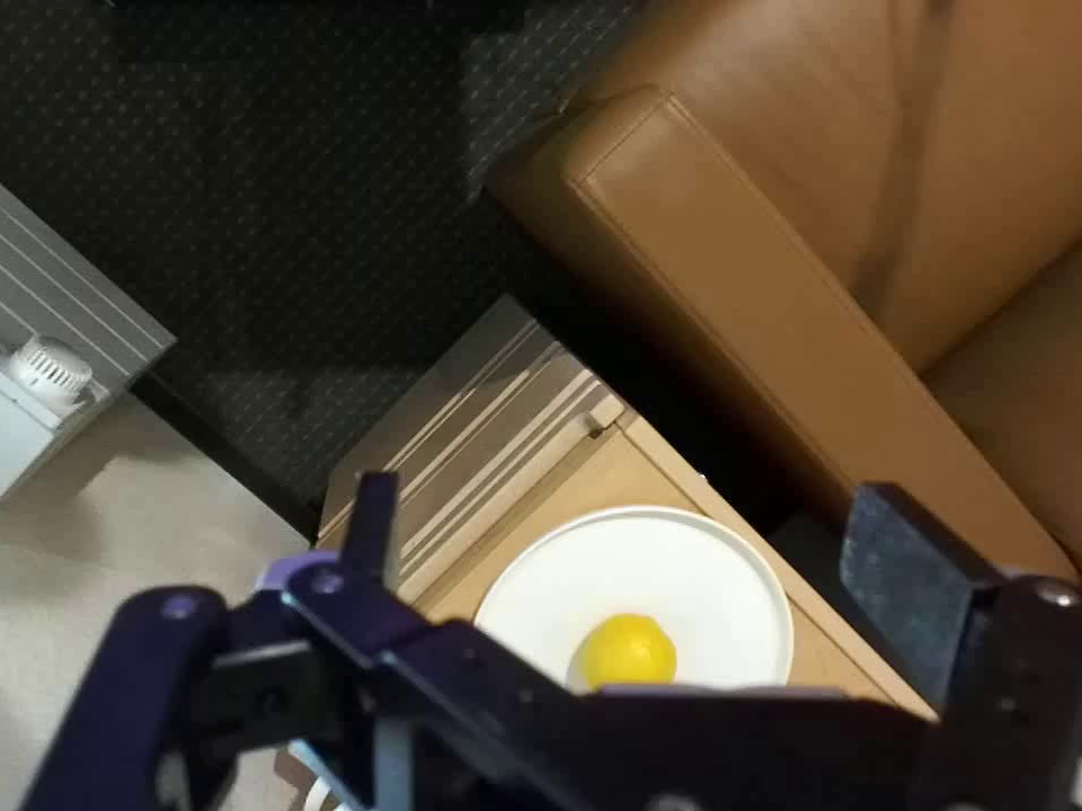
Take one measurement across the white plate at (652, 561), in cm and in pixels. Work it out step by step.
True span ≈ 24.6 cm
Edges: (485, 597), (785, 597)
Span in pixels = 785 - 485 = 300 px
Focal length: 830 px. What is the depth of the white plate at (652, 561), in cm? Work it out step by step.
Depth = focal length × true span / span in pixels = 830 × 24.6 / 300 = 68.1 cm
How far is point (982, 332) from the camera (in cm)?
105.5
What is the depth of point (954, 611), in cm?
12.7
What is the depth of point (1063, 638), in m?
0.103
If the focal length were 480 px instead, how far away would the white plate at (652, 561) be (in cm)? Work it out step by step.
Depth = focal length × true span / span in pixels = 480 × 24.6 / 300 = 39.4 cm
